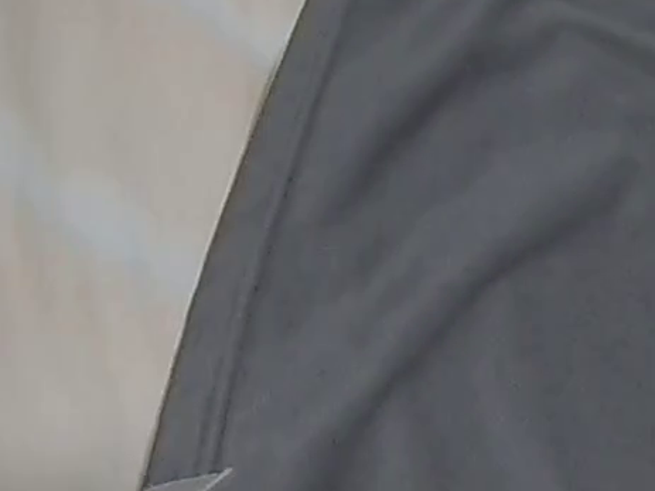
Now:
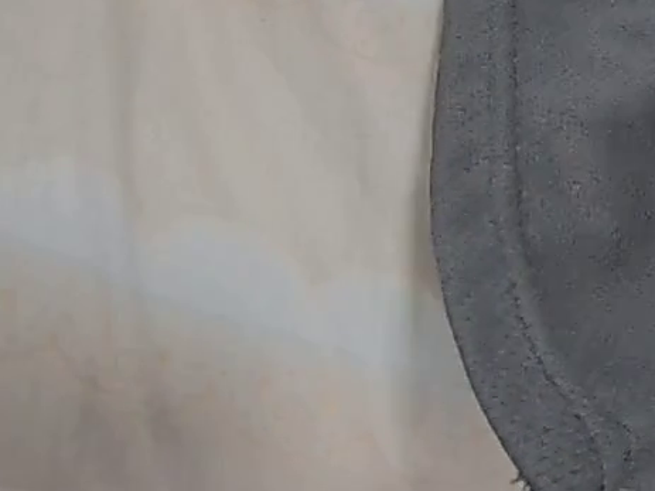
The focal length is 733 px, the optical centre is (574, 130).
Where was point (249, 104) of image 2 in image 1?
[26, 394]
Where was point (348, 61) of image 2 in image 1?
[113, 356]
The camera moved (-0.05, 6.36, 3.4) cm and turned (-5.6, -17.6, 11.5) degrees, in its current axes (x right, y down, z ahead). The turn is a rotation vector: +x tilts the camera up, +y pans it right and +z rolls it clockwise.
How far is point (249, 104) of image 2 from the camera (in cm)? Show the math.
In image 1: (26, 394)
Lens distortion: too large to triangulate
Estimated depth ≈ 12.5 cm
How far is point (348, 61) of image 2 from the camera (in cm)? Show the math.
In image 1: (113, 356)
Lens distortion: too large to triangulate
Estimated depth ≈ 13.8 cm
